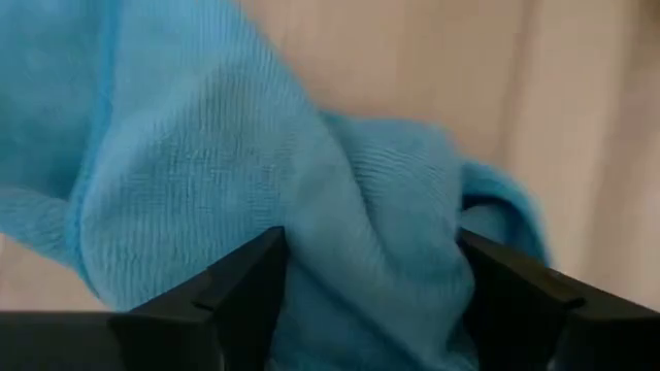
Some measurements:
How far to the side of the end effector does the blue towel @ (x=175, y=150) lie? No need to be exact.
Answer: Left: 58mm
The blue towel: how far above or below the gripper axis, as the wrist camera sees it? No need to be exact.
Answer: Up: 31mm
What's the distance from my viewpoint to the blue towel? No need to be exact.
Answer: Around 102mm
